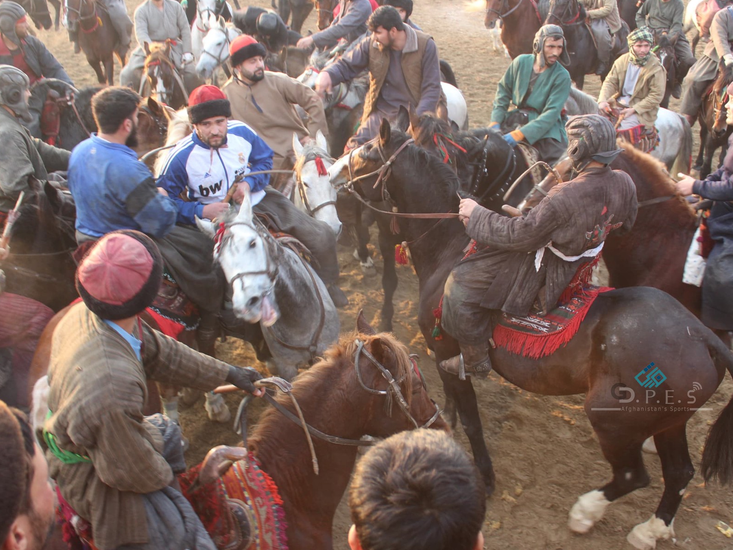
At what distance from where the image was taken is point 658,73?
280 inches

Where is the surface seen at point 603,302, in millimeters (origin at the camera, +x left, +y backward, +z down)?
(-1506, -3662, 177)

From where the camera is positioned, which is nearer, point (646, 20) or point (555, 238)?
point (555, 238)

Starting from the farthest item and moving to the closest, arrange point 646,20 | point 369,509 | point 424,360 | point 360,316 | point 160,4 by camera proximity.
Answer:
1. point 646,20
2. point 160,4
3. point 424,360
4. point 360,316
5. point 369,509

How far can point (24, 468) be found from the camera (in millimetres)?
1471

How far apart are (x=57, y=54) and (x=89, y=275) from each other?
13.6m

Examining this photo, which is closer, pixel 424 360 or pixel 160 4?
pixel 424 360

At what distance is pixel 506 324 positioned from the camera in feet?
12.8

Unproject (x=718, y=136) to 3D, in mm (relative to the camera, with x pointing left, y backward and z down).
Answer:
(-5136, -8328, -2026)

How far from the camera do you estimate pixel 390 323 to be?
6.22m

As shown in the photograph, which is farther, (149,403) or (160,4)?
(160,4)

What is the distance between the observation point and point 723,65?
8.44 metres

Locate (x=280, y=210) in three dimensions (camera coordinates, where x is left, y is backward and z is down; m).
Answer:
(0.69, -4.81, -0.52)

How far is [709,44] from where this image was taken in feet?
30.2

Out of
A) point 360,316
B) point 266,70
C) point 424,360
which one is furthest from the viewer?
point 266,70

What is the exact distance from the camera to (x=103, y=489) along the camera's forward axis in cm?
224

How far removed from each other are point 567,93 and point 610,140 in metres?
3.34

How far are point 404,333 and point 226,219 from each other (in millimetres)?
2864

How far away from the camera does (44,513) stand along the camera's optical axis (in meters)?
1.62

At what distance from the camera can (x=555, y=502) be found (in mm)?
4316

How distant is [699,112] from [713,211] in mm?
5696

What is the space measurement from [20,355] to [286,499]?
218cm

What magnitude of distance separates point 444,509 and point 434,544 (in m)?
0.09
